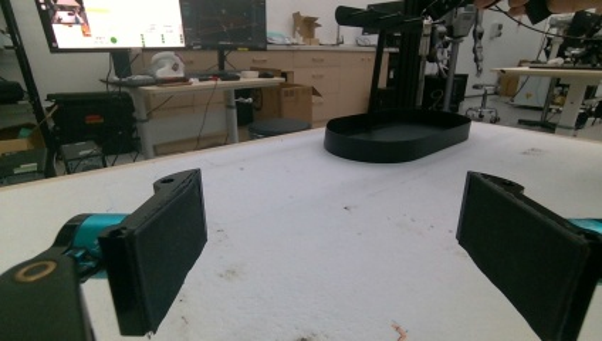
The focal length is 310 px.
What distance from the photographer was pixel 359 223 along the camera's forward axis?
10.75 inches

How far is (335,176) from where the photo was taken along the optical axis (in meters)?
0.384

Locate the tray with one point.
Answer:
(398,135)

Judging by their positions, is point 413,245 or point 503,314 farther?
point 413,245

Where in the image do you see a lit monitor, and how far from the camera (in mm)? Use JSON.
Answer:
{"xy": [114, 22], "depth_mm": 1349}

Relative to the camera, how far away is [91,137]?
1764mm

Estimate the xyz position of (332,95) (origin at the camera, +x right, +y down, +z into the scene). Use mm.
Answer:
(283, -668, 2756)

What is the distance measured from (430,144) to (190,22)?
1.460 meters

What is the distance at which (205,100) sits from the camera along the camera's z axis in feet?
5.511

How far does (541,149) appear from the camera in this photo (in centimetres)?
51.3

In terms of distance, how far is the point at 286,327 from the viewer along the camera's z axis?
0.542 ft

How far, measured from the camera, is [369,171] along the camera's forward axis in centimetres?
40.6

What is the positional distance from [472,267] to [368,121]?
428 mm

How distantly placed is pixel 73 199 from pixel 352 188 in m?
0.291

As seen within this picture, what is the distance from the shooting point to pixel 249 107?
80.71 inches

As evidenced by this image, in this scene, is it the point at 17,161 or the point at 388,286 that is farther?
the point at 17,161

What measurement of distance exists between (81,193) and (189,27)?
143.1cm

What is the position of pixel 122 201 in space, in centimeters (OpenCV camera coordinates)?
(-17.8, 3.0, 30.6)

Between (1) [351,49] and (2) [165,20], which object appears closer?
(2) [165,20]
